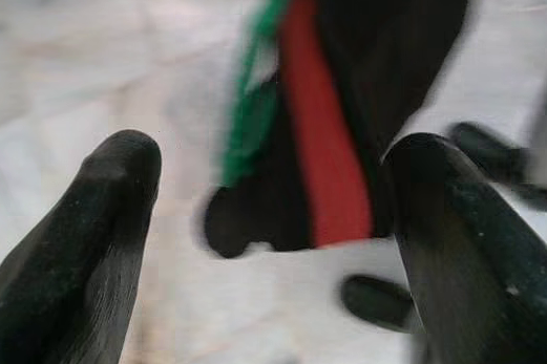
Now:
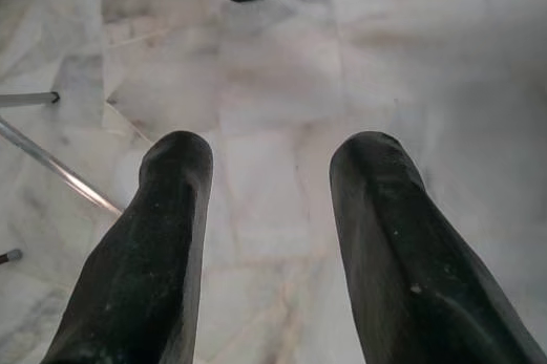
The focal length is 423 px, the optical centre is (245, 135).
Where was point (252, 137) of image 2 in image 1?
[69, 114]
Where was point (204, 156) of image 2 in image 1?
on the gripper
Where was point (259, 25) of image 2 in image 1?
out of view
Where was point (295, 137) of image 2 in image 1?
[114, 103]
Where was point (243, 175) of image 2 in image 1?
[69, 156]
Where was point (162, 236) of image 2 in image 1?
on the gripper
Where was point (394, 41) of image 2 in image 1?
out of view
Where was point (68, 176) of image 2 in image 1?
out of view
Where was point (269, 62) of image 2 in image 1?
[67, 29]
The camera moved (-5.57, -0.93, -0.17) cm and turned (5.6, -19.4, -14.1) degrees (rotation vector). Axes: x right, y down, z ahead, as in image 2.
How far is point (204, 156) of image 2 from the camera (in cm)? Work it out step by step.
In image 1: it moves with the camera, so can't triangulate
Depth by eye ≈ 10.0 cm
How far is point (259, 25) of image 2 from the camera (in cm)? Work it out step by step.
In image 1: out of view, so can't triangulate
Depth by eye ≈ 91.7 cm
